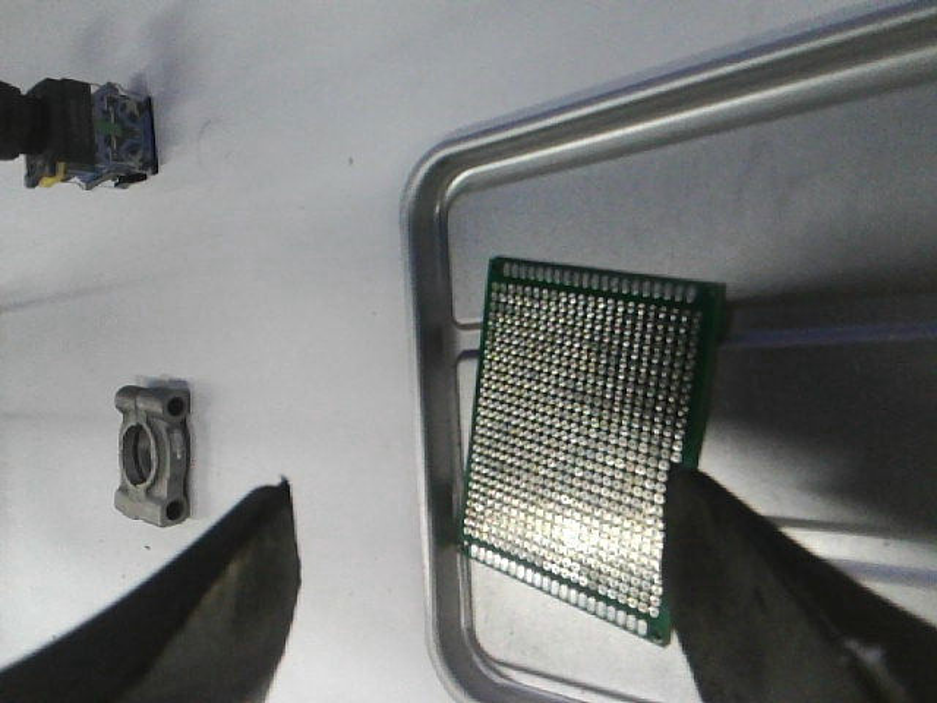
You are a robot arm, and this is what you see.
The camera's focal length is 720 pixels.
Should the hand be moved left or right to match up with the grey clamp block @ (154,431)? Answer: left
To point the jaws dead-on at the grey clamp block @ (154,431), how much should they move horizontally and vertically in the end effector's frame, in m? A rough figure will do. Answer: left by 0.12m, down by 0.06m
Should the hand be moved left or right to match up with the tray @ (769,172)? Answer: right
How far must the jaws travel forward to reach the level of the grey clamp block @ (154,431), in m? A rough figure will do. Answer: 0.15m
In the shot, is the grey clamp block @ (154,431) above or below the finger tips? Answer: above
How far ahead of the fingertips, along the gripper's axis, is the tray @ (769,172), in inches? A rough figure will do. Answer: 2in
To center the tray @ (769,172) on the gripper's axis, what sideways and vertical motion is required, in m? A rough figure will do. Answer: right by 0.06m, up by 0.05m
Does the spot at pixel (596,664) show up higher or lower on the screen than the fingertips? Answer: lower
